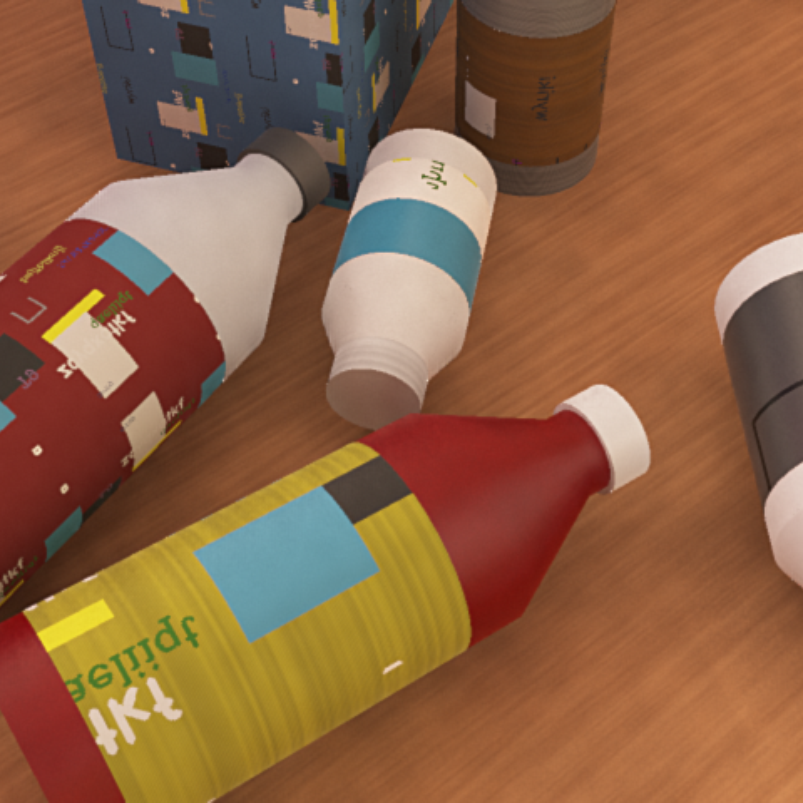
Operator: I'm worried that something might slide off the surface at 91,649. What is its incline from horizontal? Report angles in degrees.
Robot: 2°
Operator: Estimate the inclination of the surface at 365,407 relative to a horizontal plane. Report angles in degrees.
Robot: 90°
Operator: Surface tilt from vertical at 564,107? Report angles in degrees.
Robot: 0°
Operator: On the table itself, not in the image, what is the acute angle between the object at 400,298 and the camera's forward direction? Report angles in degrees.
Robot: 12°
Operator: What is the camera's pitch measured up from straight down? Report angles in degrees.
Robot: 39°
